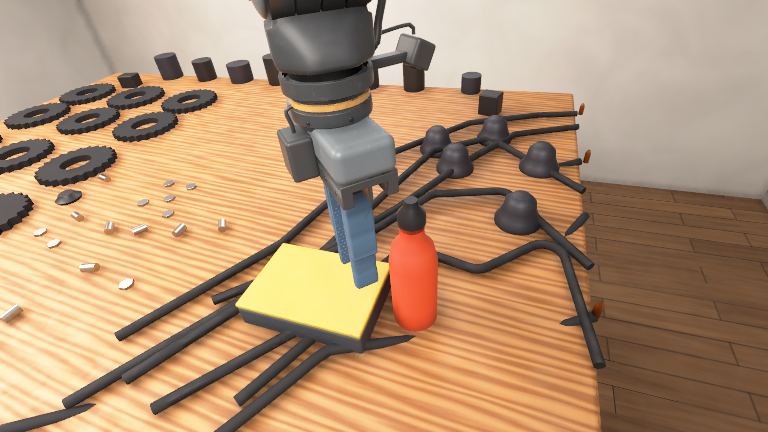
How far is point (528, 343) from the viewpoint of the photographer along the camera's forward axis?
0.54 metres

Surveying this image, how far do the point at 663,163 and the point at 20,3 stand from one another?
356.1 centimetres

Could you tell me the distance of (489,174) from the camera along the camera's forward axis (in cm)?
87.1

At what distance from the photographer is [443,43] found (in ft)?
6.22

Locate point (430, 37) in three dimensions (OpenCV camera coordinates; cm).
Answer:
(22.8, -87.5, 189.9)

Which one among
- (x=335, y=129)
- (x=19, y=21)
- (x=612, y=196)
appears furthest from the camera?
(x=19, y=21)

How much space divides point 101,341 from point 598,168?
7.078 feet

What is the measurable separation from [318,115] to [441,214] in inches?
20.70

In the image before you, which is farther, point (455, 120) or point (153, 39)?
point (153, 39)

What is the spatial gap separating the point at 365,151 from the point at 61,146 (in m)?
1.33

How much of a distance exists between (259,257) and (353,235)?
1.334 ft

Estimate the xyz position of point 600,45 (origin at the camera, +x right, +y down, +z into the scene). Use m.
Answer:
(0.944, -0.744, 1.690)

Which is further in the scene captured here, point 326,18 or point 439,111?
point 439,111

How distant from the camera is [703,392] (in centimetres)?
118.0

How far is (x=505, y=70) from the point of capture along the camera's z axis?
1.88 meters

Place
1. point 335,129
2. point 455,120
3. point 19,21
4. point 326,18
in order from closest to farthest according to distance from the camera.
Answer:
point 326,18
point 335,129
point 455,120
point 19,21

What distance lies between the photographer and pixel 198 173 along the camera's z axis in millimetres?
975

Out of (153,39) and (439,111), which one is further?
(153,39)

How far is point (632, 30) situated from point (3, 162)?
7.384 feet

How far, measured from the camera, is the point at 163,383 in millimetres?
529

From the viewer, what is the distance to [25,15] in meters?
2.21

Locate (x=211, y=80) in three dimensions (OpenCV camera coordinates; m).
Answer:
(-0.692, -0.544, 1.555)

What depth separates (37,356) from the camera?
0.58 meters
